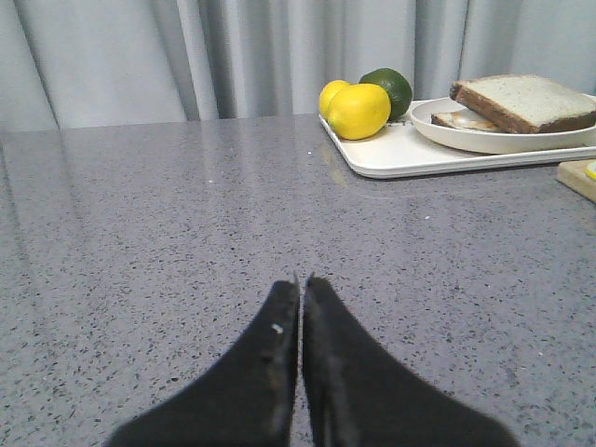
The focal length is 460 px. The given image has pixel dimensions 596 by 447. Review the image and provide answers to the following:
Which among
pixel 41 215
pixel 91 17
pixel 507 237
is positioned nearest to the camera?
pixel 507 237

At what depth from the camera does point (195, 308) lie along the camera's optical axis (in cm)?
25.8

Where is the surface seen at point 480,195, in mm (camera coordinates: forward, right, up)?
(377, 150, 6)

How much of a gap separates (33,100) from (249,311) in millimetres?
578

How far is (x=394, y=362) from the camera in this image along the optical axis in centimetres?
7.5

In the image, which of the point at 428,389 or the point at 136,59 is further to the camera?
the point at 136,59

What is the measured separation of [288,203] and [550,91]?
0.333 m

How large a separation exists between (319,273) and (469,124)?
29.9cm

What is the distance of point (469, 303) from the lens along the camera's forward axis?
24.4 cm

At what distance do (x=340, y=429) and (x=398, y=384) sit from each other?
0.011 m

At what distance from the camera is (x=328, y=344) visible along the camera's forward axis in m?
0.081

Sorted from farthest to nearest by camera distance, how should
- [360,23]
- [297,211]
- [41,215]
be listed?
[360,23], [41,215], [297,211]

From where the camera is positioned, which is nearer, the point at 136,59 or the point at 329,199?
the point at 329,199

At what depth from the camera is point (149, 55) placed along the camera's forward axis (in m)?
0.653

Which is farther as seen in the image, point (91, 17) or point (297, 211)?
point (91, 17)

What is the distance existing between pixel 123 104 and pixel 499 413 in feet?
2.109

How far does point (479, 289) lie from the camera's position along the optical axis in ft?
0.833

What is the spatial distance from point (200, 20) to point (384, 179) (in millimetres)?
397

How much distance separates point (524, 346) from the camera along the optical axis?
21.5 cm

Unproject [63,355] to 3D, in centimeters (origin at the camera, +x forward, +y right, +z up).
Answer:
(23.0, -11.7, -7.6)

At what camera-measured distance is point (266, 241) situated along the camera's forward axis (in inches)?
12.80

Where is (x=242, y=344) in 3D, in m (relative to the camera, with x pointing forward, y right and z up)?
(0.082, -0.010, -0.025)

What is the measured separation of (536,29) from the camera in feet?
2.360
